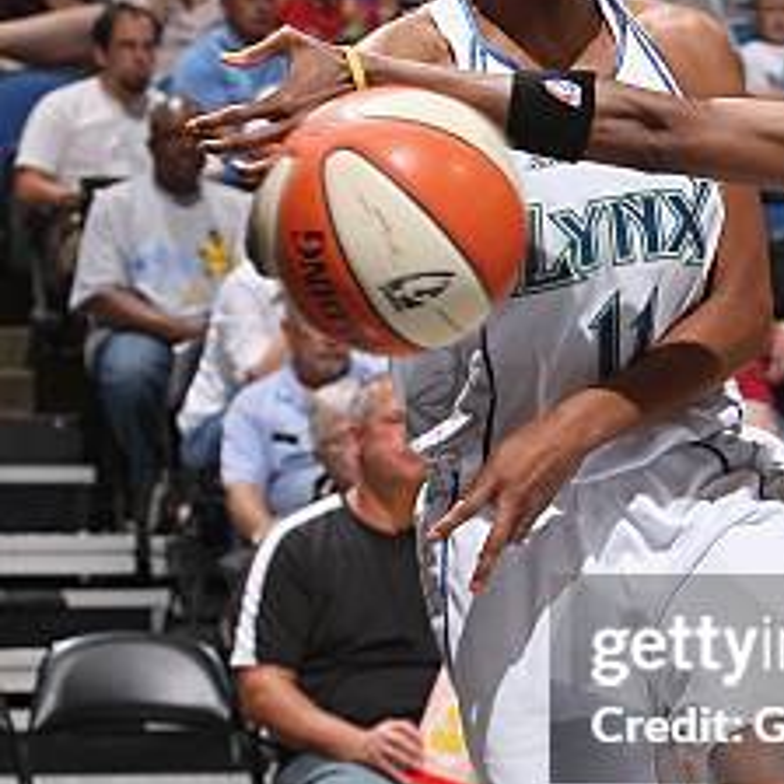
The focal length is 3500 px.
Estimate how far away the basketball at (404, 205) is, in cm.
368.2
